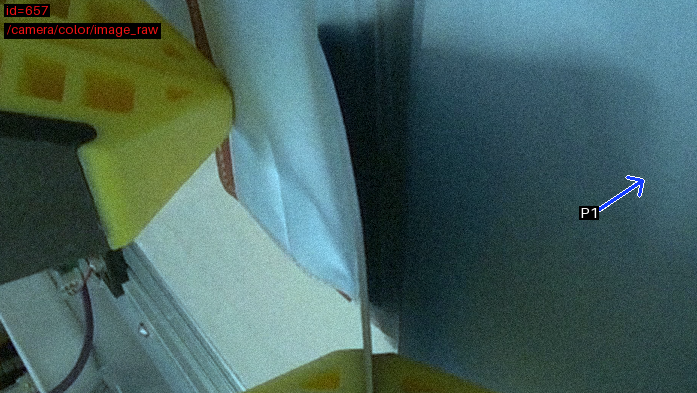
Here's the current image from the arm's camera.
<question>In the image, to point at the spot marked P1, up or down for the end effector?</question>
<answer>up</answer>
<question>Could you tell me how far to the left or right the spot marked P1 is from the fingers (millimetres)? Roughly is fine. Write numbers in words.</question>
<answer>thirty-three millimetres to the right</answer>
